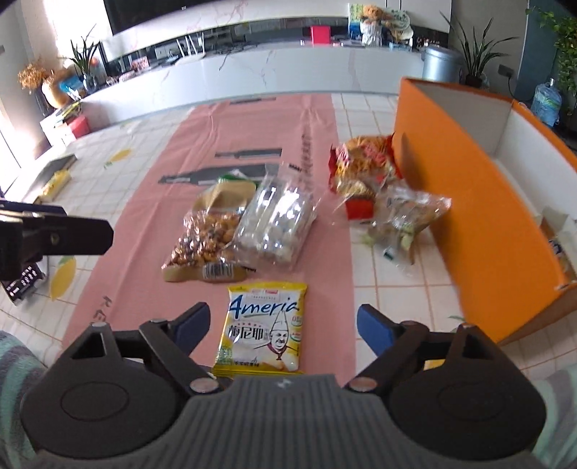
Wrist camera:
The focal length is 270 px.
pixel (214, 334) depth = 0.22 m
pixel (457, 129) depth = 0.19 m
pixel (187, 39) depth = 1.41 m
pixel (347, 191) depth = 0.28 m
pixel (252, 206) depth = 0.26 m
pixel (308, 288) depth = 0.24 m
